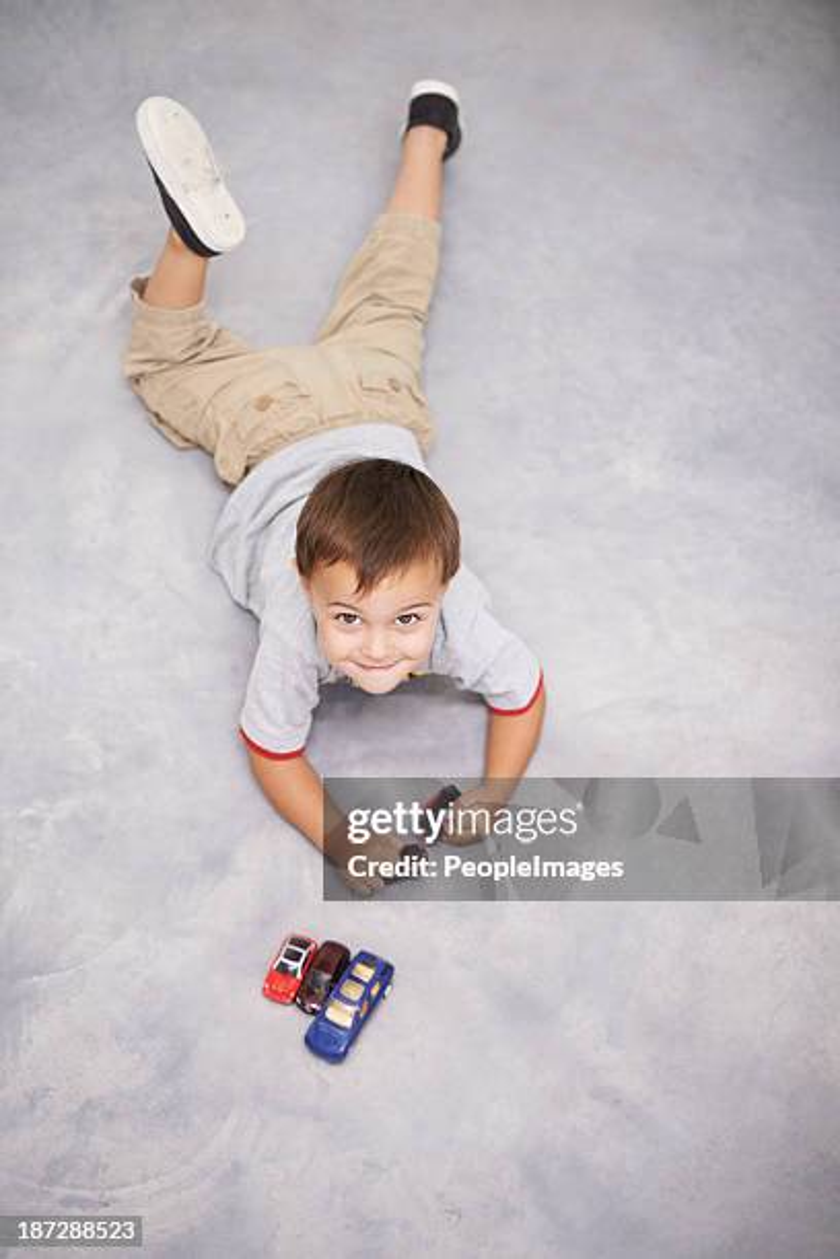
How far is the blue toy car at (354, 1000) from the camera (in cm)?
98.4
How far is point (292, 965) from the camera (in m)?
1.009
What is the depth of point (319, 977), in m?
1.000
